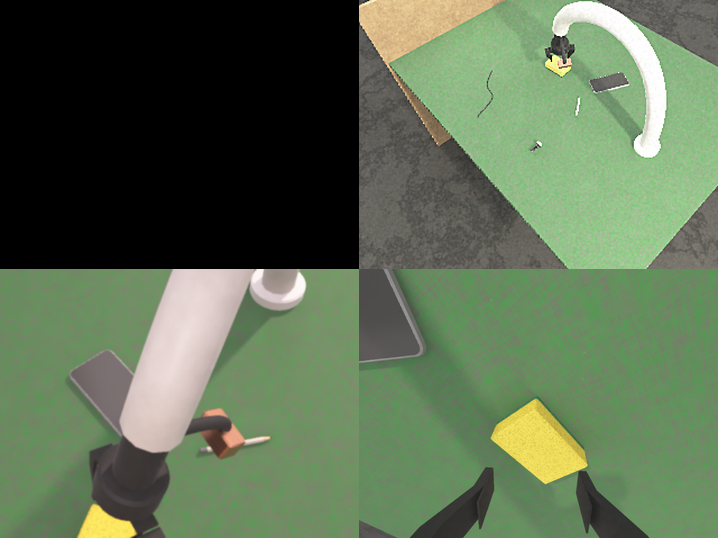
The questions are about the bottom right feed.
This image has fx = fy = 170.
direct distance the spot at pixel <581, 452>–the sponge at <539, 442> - 2.3 inches.
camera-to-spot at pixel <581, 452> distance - 8.0 inches.
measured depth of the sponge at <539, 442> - 7.1 inches.
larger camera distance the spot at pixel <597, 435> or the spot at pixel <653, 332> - The spot at pixel <597, 435>.
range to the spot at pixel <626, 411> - 7.5 inches.
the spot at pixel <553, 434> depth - 6.9 inches.
